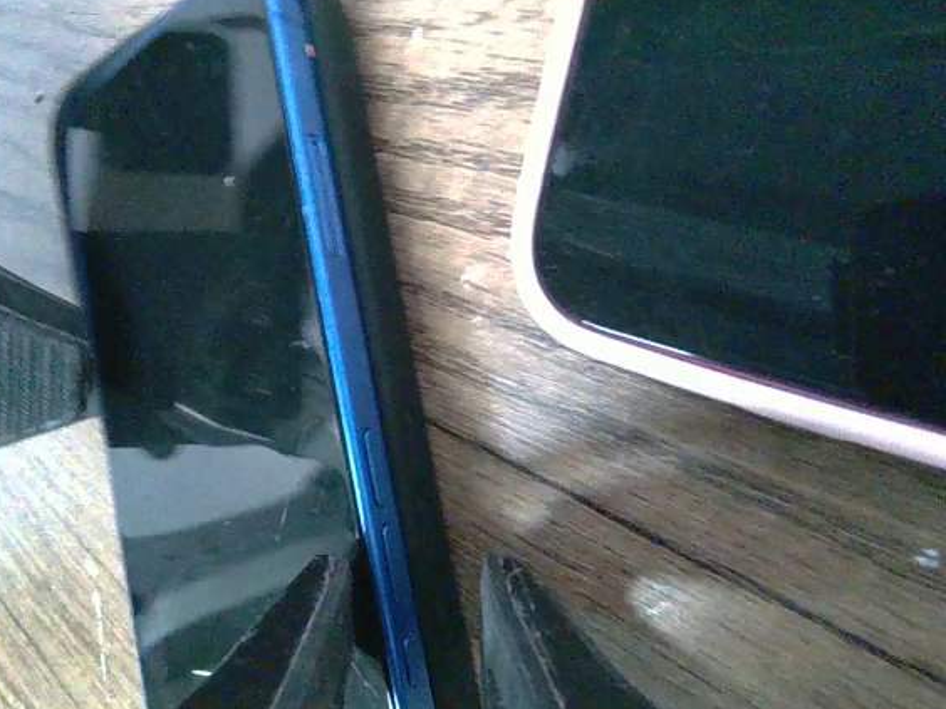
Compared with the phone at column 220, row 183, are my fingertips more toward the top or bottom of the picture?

The fingertips are nearer the bottom of the picture than the phone at column 220, row 183.

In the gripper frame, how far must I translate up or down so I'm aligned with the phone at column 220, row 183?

The gripper should go 5.2 centimetres up.

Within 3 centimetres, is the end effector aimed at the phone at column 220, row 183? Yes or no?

No.

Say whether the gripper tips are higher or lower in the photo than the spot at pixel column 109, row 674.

The gripper tips are higher in the photo.

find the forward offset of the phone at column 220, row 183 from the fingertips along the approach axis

Looks like 4.0 centimetres.

